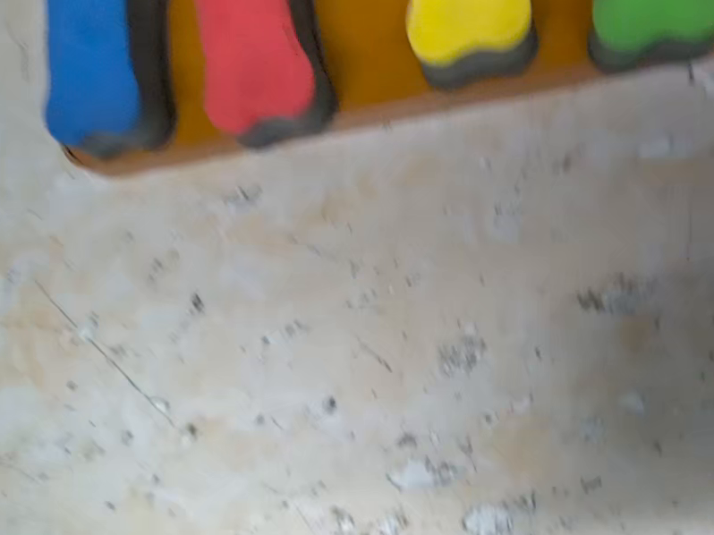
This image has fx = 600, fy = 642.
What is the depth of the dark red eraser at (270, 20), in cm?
19.5
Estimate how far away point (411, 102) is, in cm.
20.5
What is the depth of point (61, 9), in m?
0.21
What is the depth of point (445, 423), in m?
0.20
